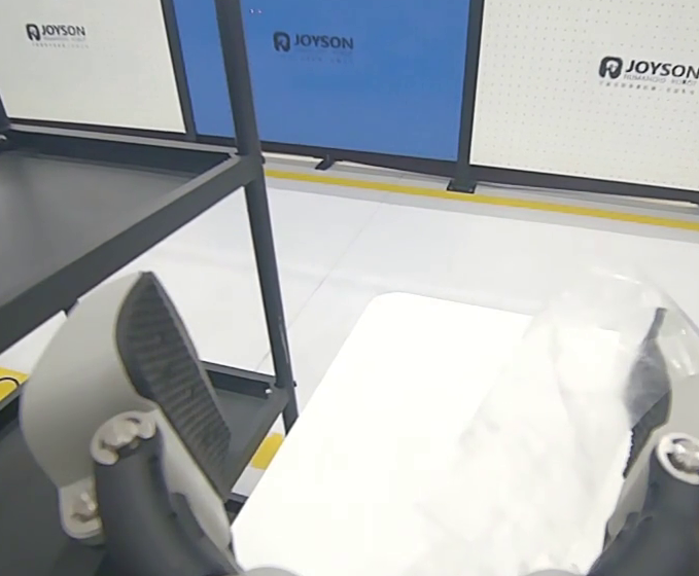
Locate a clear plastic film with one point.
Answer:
(601, 353)

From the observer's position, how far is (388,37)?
7.124ft

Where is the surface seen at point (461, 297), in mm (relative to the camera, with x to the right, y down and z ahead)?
(375, 32, 1611)

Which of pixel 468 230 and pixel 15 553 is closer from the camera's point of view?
pixel 15 553

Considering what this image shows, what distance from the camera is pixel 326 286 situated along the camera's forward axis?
1697mm

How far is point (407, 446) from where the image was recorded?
1.144 ft

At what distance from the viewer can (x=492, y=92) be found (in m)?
2.15

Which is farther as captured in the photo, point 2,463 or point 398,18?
point 398,18

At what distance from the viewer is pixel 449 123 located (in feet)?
7.47

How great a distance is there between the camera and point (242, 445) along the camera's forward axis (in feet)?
2.10

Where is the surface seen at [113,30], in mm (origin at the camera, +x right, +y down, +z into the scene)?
(-1180, -1290, 2551)

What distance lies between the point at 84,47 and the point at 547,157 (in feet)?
7.93

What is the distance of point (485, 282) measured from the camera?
169.3 cm

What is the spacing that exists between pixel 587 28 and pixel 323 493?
2.22 meters

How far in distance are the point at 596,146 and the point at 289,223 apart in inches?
55.86

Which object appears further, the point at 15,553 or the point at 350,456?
the point at 15,553

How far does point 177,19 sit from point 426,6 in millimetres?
1208

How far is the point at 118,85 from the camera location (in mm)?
2696
